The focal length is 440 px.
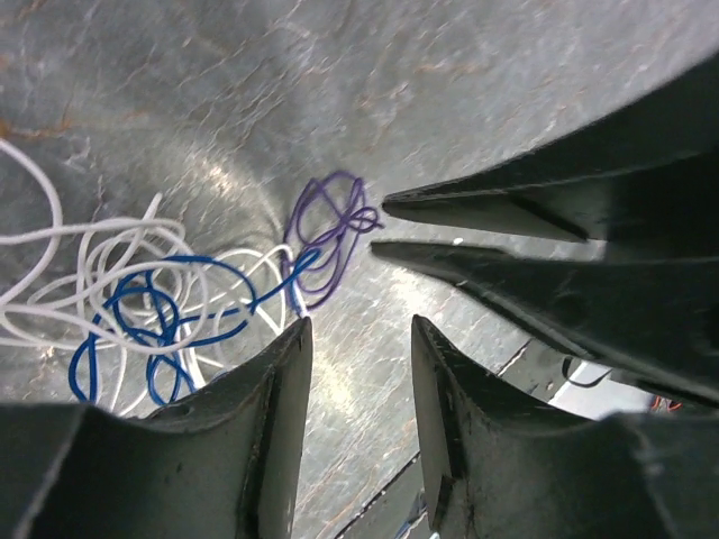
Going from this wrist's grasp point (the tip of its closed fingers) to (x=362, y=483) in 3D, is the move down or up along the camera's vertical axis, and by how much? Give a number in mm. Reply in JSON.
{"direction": "down", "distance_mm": 125}

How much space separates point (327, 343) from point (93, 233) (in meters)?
0.12

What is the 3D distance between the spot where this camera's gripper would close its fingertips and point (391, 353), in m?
0.12

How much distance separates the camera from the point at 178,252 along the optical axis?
0.16 metres

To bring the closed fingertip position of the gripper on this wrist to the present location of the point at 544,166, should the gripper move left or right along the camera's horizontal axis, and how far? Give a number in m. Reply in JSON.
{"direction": "right", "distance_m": 0.046}

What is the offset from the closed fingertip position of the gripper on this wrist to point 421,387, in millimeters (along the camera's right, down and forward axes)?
(17, 12, -30)

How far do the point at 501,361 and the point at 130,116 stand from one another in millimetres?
316

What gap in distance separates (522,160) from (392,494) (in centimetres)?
28.8

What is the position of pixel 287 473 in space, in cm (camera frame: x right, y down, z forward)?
(-1.8, 4.6, 10.0)

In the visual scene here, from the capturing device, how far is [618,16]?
287 mm

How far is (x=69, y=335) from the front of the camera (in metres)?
0.15

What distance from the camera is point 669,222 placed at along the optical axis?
0.355ft

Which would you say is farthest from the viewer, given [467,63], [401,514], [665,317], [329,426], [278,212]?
[401,514]

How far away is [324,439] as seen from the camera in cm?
25.4

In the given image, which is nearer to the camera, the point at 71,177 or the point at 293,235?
the point at 71,177

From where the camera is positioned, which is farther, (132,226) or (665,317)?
(132,226)

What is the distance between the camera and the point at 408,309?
25.9 cm

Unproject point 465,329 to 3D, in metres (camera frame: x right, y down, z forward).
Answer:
(0.069, 0.041, 0.307)

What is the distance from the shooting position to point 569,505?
43mm

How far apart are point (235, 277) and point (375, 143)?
86 millimetres

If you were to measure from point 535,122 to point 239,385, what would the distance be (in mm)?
253

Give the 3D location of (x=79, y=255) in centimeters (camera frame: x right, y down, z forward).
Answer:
(-9.3, -0.5, 14.1)

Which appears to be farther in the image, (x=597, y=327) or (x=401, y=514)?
(x=401, y=514)

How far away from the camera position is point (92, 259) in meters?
0.14

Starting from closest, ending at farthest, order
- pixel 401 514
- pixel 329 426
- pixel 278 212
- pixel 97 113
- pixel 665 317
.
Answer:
pixel 665 317
pixel 97 113
pixel 278 212
pixel 329 426
pixel 401 514

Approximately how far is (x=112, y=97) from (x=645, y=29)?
0.35m

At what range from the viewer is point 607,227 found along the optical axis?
125 mm
